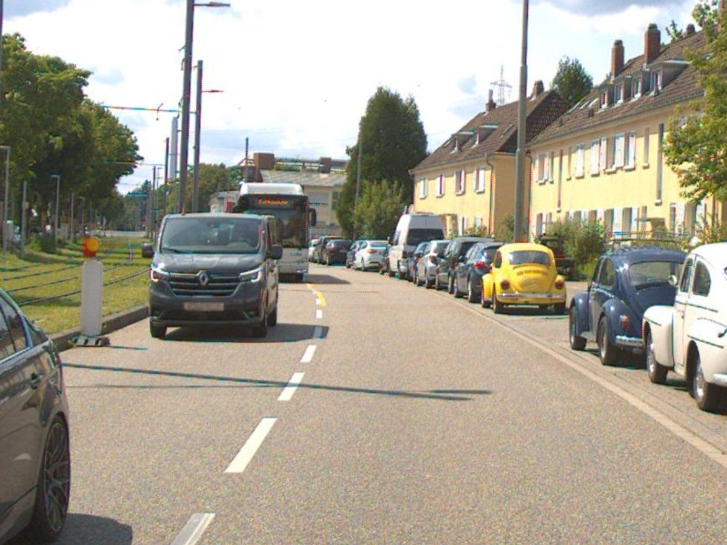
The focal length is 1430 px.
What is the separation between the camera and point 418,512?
323 inches

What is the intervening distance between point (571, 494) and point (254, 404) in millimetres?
5499

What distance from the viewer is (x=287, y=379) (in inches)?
640

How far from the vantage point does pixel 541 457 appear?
10348mm

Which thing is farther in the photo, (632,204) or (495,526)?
(632,204)

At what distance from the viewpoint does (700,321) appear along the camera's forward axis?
13229mm

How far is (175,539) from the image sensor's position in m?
7.59

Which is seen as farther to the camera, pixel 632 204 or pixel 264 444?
pixel 632 204

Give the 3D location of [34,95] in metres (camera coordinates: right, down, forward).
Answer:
(-16.02, -8.24, 70.95)

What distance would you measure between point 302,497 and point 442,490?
89 cm

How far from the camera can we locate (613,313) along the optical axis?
1783 centimetres

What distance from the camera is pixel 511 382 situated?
1581 cm

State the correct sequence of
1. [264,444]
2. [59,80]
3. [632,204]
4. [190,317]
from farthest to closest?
[59,80], [632,204], [190,317], [264,444]

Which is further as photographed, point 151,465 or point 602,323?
point 602,323

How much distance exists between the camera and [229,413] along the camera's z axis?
13114mm

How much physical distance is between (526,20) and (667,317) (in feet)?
125

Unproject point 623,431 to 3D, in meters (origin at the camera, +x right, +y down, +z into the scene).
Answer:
(2.15, 1.26, 11.71)

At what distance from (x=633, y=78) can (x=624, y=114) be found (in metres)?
3.93

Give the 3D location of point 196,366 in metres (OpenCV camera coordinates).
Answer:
(-2.06, 1.11, 17.97)

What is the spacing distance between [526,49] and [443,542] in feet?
151

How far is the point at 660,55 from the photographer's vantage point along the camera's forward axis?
64.7 metres

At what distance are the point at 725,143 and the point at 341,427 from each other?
1116 inches

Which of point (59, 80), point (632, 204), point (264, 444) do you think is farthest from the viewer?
point (59, 80)
